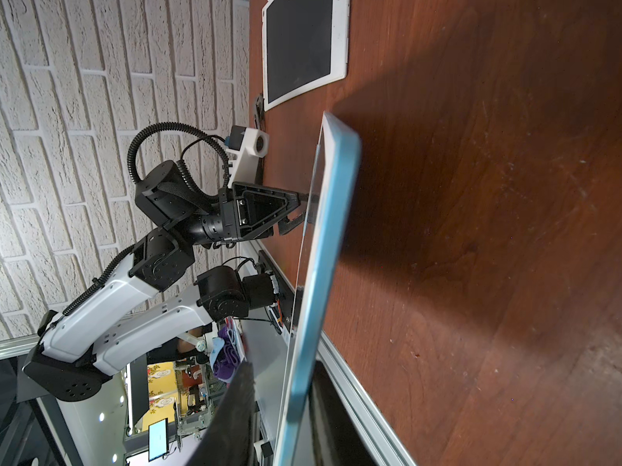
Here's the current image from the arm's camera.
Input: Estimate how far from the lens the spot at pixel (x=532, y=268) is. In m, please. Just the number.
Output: 0.162
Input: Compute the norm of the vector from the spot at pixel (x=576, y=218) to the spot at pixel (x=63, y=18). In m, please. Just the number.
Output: 0.767
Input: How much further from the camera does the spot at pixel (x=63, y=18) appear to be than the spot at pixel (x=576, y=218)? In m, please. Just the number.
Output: 0.299
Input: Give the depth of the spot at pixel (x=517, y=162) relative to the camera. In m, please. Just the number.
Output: 0.162
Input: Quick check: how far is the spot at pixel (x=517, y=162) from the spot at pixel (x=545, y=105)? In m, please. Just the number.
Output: 0.028
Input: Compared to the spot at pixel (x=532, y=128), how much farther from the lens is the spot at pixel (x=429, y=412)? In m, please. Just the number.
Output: 0.083
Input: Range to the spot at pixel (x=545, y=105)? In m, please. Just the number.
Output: 0.148
